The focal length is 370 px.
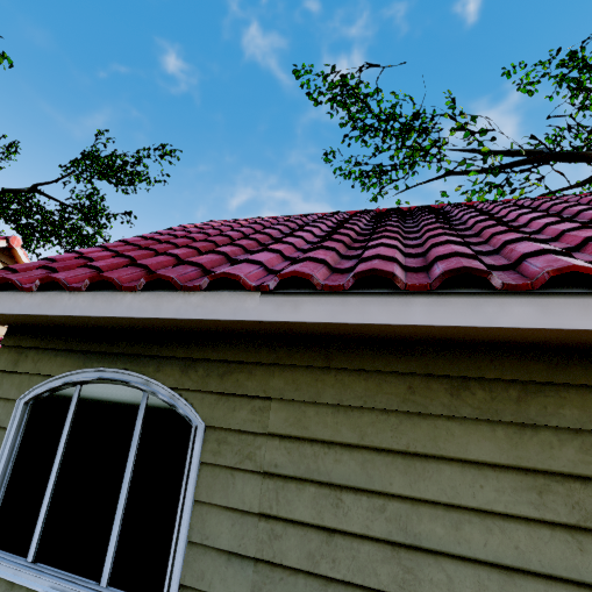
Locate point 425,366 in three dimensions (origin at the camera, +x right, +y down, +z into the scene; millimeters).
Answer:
(853, 472, 2568)

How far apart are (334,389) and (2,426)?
10.2 feet

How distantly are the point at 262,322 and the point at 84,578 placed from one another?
2355 millimetres

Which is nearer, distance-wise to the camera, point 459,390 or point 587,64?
point 459,390

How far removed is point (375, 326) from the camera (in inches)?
91.6

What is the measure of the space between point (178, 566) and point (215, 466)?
0.67 metres

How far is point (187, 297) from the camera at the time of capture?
2676 millimetres

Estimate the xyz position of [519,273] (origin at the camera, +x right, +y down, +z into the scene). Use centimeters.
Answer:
(132, -13, 231)

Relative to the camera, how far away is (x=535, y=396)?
237 cm

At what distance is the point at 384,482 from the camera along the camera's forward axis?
241cm

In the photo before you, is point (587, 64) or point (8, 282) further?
point (587, 64)

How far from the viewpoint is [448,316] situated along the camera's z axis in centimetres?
217

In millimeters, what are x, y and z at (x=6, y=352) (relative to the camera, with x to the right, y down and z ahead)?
(-2952, 580, 3606)

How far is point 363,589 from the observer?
2262 millimetres

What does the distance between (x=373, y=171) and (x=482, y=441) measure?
60.8 feet

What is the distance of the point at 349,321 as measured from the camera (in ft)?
7.58

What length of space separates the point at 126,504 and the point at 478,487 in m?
2.48

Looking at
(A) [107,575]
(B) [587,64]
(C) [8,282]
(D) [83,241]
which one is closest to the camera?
(A) [107,575]

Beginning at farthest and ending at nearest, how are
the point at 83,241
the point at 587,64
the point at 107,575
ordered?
the point at 83,241, the point at 587,64, the point at 107,575

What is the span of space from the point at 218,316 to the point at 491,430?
6.09 ft

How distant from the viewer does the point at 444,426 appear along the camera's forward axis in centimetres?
243

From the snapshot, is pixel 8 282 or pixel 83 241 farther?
pixel 83 241

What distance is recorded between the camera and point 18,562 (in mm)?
2871
